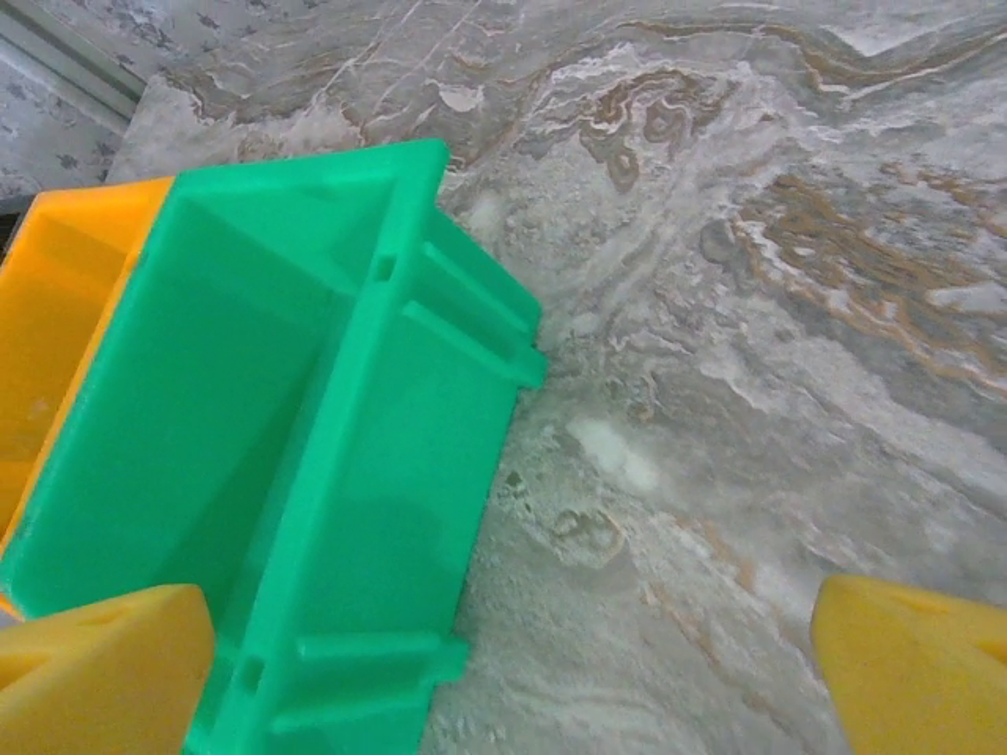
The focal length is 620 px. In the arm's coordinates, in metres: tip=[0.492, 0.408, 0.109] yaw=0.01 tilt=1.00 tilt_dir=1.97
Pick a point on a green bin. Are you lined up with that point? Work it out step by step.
Green bin: at (238, 472)
Spot straight below the gripper: (677, 633)
Offset right in the image ~ -0.147 m
Offset up in the image ~ 0.060 m
Image right, in the arm's axes = (cos(yaw), sin(yaw)) = (cos(0.01), sin(0.01)) = (1.000, 0.010)
Image up, in the arm's axes = (-sin(yaw), cos(yaw)) = (-0.010, 1.000)
Move = offset right * image right + offset up * image up = -0.147 * (1.000, 0.010) + 0.060 * (-0.010, 1.000) = (-0.148, 0.059) m
Target = tip + move = (0.492, 0.408) + (-0.148, 0.059) = (0.344, 0.467) m
Distance to move = sqrt((-0.148)**2 + 0.059**2) = 0.159 m
Lined up (within 0.02 m)? 0.159 >= 0.02, so no
